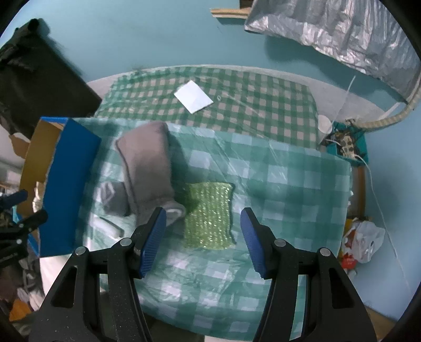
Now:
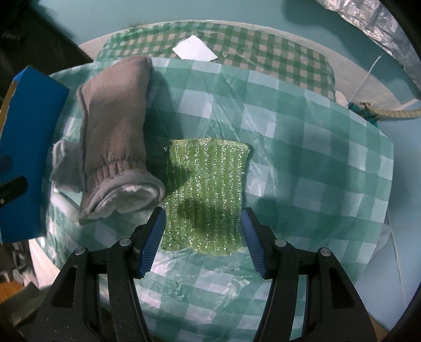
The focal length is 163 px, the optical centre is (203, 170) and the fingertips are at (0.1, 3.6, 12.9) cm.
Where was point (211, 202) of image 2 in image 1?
[212, 218]
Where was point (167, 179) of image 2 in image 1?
[186, 205]
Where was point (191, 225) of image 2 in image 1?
[201, 231]
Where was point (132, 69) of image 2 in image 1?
[157, 136]
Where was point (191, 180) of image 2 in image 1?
[200, 205]
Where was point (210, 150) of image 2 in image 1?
[209, 188]
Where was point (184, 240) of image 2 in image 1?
[197, 241]
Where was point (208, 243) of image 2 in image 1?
[211, 242]
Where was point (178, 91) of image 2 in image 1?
[188, 151]
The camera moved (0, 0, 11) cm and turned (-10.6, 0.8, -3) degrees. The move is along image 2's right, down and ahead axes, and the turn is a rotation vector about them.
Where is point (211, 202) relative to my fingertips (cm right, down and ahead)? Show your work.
In image 1: (212, 218)
Lens distortion: too large to triangulate
Estimated depth: about 13.5 cm
Right of the camera = (x - centre x) * depth / focal length = (211 - 203) * 13.5 / 163 = 0.7 cm
Down from the camera = (y - centre y) * depth / focal length = (202 - 170) * 13.5 / 163 = 2.7 cm
From the fingertips = (right, down, depth) - fingertips = (0.7, 2.7, 13.5) - (0.1, 3.6, 12.9) = (0.6, -0.9, 0.6) cm
If I closed now, would that point be between the fingertips? maybe
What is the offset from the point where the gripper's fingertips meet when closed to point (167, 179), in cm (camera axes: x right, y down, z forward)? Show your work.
In image 1: (186, 205)
Lens distortion: small
Without the rotation = (186, 205) rotated by (10.6, -0.8, 3) degrees = (183, 173)
Shift in x = 183 - 167 = 16 px
Pixels from centre = 183 - 203 = -20 px
Depth = (focal length * move right - pixels from centre * move ahead) / shift = (163 * 0 - (-20) * 11) / 16 = (0 - (-220)) / 16 = 220 / 16 = 13.8 cm
Right of the camera: about -3.2 cm
Down from the camera: about 0.8 cm
From the fingertips = (right, down, depth) - fingertips = (-3.2, 0.8, 13.8) - (0.1, 3.6, 12.9) = (-3.3, -2.8, 0.9) cm
If I closed now, would that point be between the fingertips? no
